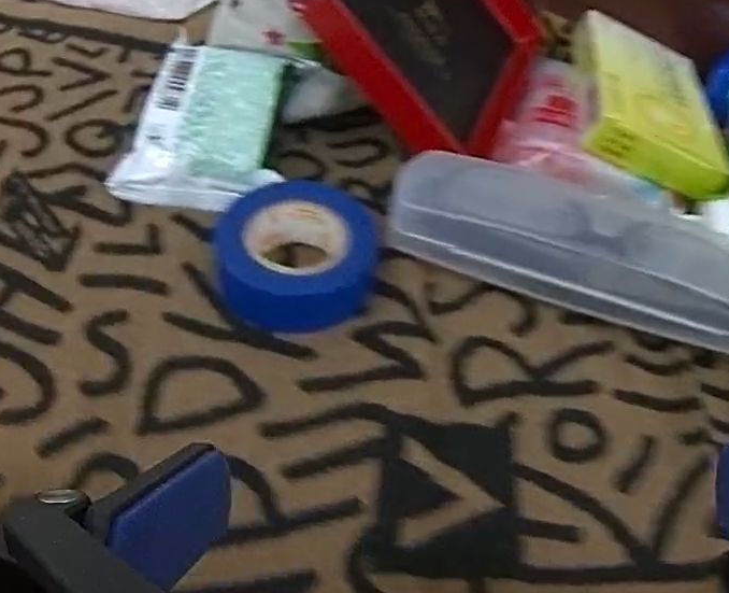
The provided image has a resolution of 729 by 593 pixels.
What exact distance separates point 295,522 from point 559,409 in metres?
0.099

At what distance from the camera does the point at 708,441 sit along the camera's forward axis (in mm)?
258

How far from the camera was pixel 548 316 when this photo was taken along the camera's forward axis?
29.5 cm

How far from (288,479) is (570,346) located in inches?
4.58

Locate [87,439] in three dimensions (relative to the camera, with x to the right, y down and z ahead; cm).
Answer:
(-8.5, 4.4, 23.3)

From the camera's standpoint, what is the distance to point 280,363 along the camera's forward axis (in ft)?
0.868

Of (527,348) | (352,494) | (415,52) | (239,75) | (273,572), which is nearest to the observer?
(273,572)

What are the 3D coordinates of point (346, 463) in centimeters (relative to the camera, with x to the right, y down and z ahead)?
(-0.6, 5.0, 24.0)

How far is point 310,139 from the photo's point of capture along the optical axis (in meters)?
0.351

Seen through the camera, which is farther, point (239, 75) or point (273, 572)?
point (239, 75)

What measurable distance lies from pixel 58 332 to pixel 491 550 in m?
0.156

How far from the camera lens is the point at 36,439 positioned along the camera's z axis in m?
0.230

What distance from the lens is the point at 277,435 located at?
0.244m

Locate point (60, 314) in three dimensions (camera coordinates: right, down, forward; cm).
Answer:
(-10.5, 0.7, 26.4)

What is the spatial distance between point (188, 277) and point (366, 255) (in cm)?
6.5

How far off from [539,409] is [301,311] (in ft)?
0.282

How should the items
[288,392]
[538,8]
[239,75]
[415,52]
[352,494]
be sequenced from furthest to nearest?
[538,8] > [415,52] > [239,75] > [288,392] > [352,494]

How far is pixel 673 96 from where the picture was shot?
36.2cm

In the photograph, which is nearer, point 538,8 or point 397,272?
point 397,272

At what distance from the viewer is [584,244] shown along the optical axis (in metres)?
0.277

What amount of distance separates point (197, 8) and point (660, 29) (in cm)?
27.4

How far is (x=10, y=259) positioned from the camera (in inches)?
10.93

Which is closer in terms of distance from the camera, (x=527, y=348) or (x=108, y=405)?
(x=108, y=405)
